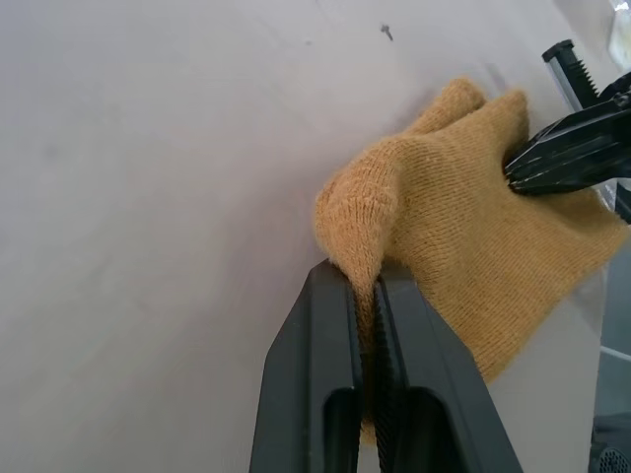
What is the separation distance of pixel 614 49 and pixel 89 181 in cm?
51.9

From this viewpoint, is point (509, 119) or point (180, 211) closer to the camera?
point (180, 211)

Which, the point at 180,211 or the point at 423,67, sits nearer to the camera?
the point at 180,211

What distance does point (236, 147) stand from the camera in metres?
0.110

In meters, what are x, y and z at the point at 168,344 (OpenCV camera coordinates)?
(-0.032, 0.023, 0.084)

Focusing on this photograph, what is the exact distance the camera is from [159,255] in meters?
0.090

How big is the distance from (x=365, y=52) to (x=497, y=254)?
98 mm

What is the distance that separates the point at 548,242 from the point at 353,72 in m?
0.101

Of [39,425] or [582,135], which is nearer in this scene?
[39,425]

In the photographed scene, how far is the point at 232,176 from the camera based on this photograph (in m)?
0.106

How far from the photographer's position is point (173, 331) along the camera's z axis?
8.6cm

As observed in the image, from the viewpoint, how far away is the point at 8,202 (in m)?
0.078

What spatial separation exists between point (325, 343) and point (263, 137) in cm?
7.3

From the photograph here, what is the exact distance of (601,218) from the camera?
17.1 centimetres

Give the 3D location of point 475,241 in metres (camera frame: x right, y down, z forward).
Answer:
(0.051, 0.001, 0.123)

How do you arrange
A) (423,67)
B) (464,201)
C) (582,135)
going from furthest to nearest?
1. (423,67)
2. (582,135)
3. (464,201)

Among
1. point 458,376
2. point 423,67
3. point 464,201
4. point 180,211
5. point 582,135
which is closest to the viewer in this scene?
point 458,376

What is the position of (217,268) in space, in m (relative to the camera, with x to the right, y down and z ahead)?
(-0.024, 0.007, 0.095)

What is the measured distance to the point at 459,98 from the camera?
161 millimetres

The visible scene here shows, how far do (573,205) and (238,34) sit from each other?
15.9 cm

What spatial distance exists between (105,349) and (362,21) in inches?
6.37

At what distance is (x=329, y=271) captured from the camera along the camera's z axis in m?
0.085

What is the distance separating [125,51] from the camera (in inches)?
4.04
